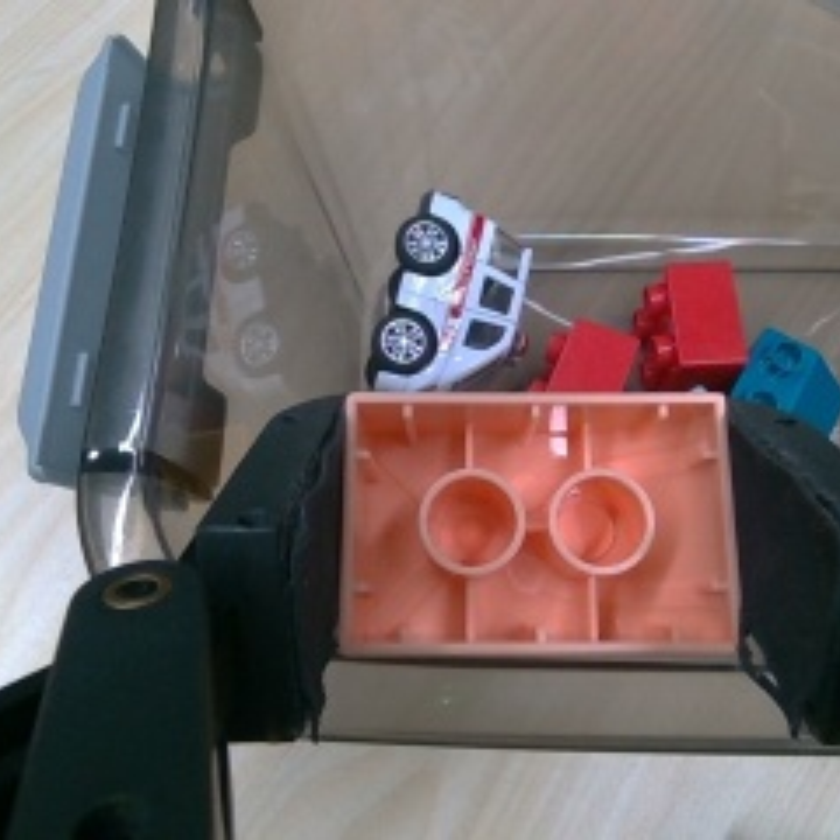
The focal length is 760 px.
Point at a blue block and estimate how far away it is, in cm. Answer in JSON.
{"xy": [792, 376], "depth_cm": 20.7}
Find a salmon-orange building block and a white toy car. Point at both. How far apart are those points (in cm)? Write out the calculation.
Salmon-orange building block: pixel (537, 526), depth ≈ 9.2 cm
White toy car: pixel (449, 299), depth ≈ 20.5 cm
Offset across the image ≈ 4.7 cm
Depth offset = 20.5 - 9.2 = 11.3 cm
Total distance = √(offset across the image² + depth offset²) = √(4.7² + 11.3²) = 12.2 cm
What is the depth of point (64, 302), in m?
0.13
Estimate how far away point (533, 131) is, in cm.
27.3
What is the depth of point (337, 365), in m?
0.22
